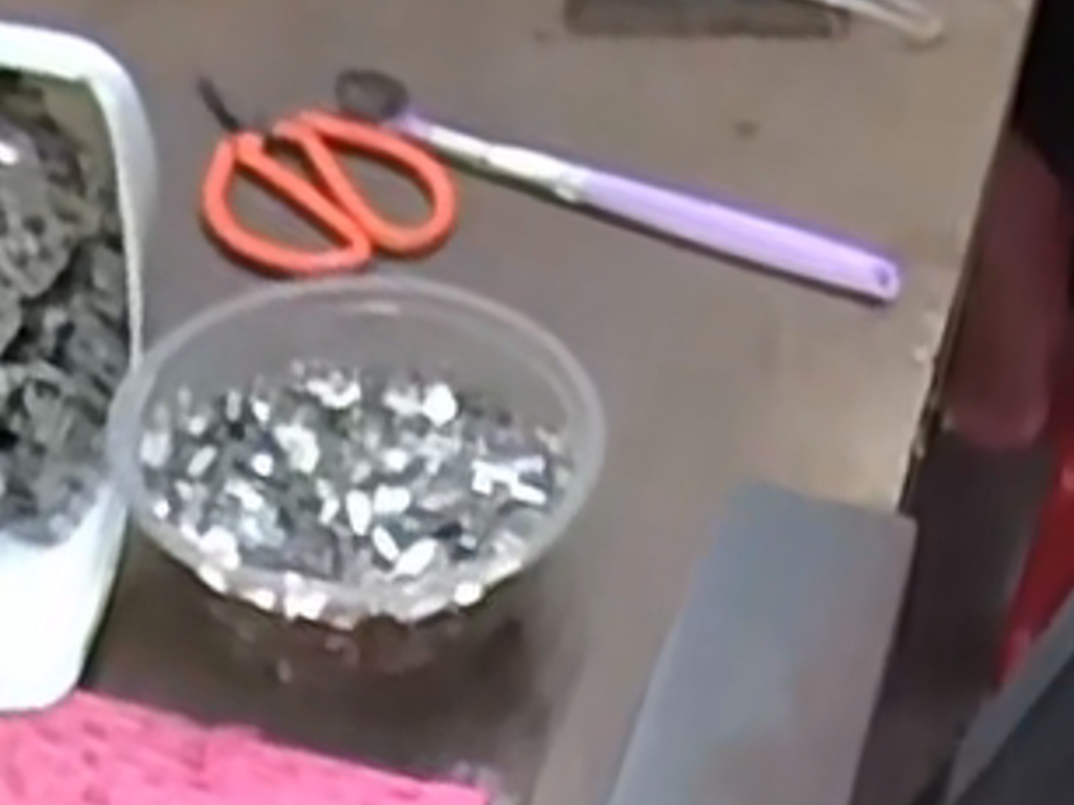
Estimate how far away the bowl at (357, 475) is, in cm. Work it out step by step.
Edge pixels: (107, 453), (604, 453)
True span parallel to the image plane: about 11.2 cm
Apparent span = 604 - 107 = 497 px
Focal length: about 2140 px
Depth = focal length * true span / apparent span = 2140 * 11.2 / 497 = 48.2 cm
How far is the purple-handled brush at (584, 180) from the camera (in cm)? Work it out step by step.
Edge pixels: (335, 88), (898, 295)
True span parallel to the image plane: about 17.7 cm
Apparent span = sqrt((898 - 335)^2 + (295 - 88)^2) = 600 px
Depth = focal length * true span / apparent span = 2140 * 17.7 / 600 = 63.1 cm
